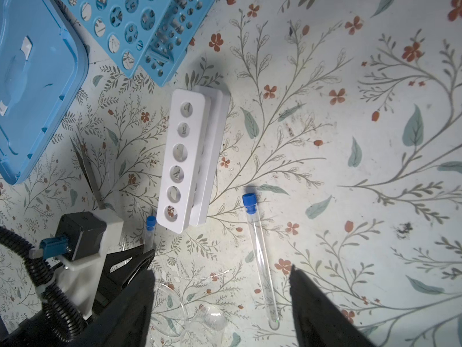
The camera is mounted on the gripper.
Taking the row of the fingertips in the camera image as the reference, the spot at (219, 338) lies below it.
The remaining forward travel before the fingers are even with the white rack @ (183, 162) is 11.7 centimeters.
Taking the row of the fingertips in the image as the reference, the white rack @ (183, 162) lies above it.
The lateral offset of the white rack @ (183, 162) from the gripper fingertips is 3.7 centimeters left.
